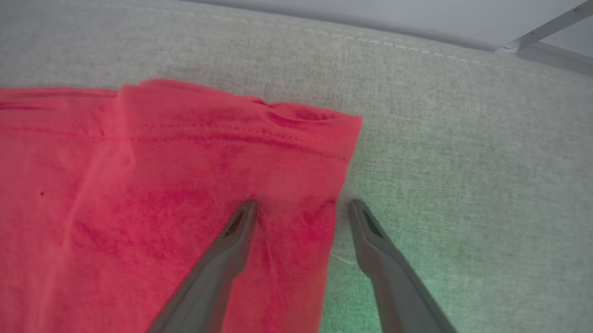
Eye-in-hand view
Question: Tell me the distance from the viewpoint to the point at (482, 253). Give it in cm.
Answer: That's 13.0 cm.

Question: Let me check the distance from the point at (482, 253) to the point at (334, 33). Give it in cm.
Answer: 15.9 cm or so.

Question: Depth of the point at (222, 52) from the viewer, in cm?
Answer: It's 13.6 cm away.

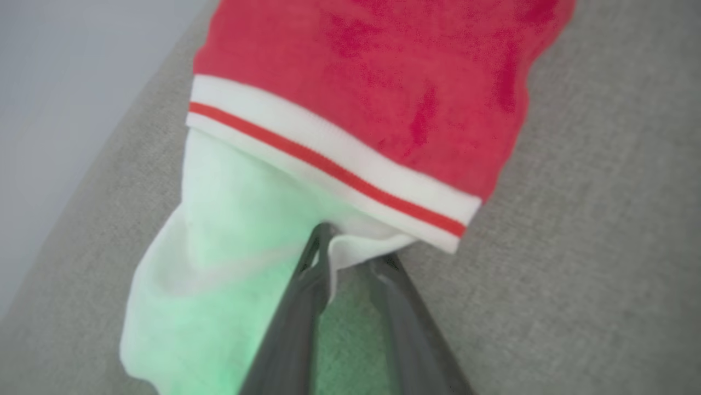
Question: Tell me the distance from the viewpoint to the point at (627, 28). Give it in cm.
Answer: That's 11.1 cm.

Question: Let me check the distance from the point at (628, 328) to the point at (582, 244). Give it in cm.
Answer: 2.9 cm or so.

Question: Depth of the point at (582, 244) from the viewer, in cm?
Answer: It's 9.3 cm away.

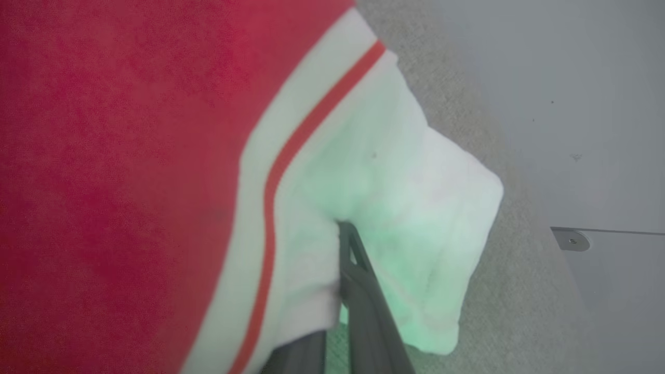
Question: Tell me the distance from the viewpoint to the point at (471, 355). Give it in cm.
Answer: That's 16.4 cm.

Question: Let me check the distance from the point at (497, 309) to the point at (471, 355). Give it in cm.
Answer: 3.7 cm or so.

Question: Depth of the point at (559, 324) from the viewer, in cm?
Answer: It's 21.8 cm away.

